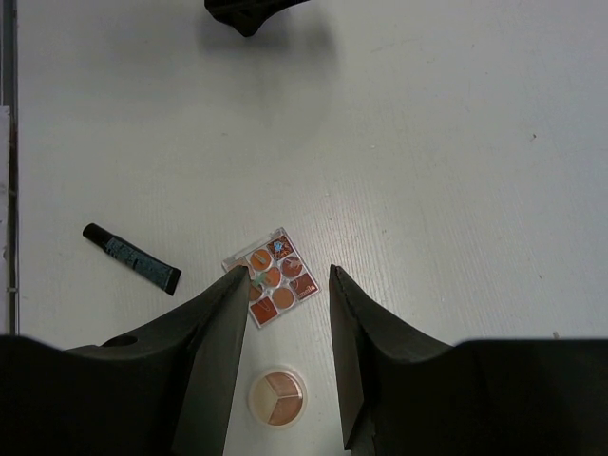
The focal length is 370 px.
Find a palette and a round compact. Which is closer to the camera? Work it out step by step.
Palette: pixel (283, 282), depth ≈ 34.4 cm
Round compact: pixel (277, 394), depth ≈ 30.9 cm
Compare the depths: 30.9 < 34.4
Closer to the camera: round compact
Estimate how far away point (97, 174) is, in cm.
36.1
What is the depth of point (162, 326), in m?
0.086
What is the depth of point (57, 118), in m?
0.374
